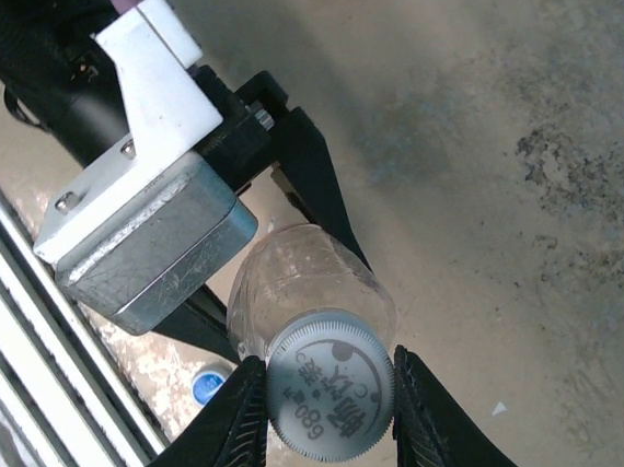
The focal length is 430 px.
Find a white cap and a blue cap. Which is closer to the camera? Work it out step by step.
White cap: at (330, 366), depth ≈ 8.9 cm
Blue cap: at (208, 381), depth ≈ 32.8 cm
Compare the depths: 8.9 < 32.8
Answer: white cap
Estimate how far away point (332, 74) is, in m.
0.363
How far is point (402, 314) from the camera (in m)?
0.360
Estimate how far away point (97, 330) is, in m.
0.337
